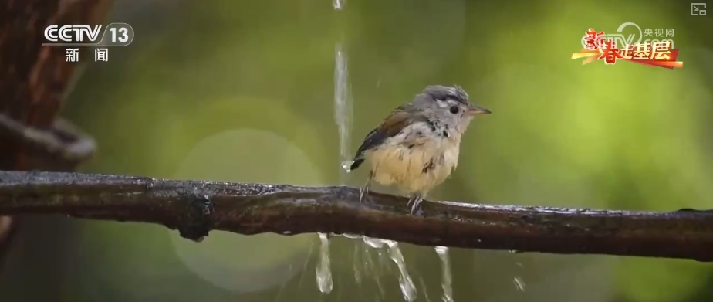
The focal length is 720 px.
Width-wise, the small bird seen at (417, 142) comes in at 0.045 metres.
